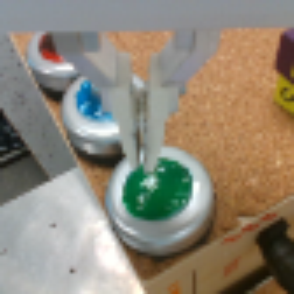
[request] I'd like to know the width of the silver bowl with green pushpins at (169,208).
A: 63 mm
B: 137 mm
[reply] A
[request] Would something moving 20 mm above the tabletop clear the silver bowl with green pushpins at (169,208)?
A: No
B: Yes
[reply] A
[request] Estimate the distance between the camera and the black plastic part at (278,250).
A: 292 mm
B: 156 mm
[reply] A
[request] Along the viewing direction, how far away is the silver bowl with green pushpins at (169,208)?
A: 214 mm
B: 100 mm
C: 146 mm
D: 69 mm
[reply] A
